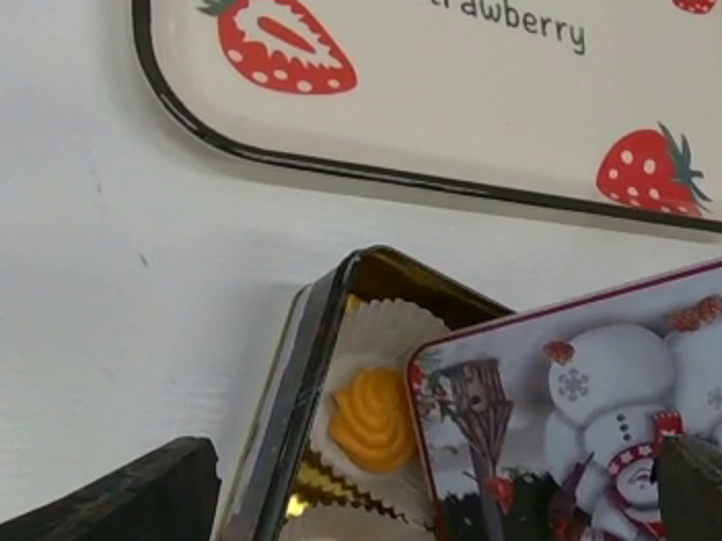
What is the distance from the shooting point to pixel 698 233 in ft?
1.43

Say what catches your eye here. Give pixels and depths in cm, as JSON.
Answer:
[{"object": "cookie tin", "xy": [251, 537], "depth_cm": 25.3}, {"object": "snowman lid", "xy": [646, 385], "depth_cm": 25.5}]

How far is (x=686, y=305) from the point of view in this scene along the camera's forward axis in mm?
254

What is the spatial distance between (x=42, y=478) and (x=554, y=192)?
10.13 inches

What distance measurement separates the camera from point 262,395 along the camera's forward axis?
308 millimetres

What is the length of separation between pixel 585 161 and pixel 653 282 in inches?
6.31

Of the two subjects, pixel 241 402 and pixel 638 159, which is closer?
pixel 241 402

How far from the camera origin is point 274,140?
0.34 m

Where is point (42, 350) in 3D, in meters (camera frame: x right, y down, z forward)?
(-0.105, 0.027, 0.281)

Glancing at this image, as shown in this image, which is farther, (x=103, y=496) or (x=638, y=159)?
(x=638, y=159)

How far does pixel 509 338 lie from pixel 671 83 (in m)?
0.25

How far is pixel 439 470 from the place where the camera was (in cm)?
28.7

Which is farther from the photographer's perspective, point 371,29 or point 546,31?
point 546,31

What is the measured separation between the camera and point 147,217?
30.8 centimetres

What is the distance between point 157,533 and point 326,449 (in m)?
0.17

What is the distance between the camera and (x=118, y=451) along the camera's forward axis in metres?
0.28

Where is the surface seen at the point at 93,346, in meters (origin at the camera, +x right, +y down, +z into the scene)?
(-0.091, 0.027, 0.288)

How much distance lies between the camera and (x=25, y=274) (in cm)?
28.6
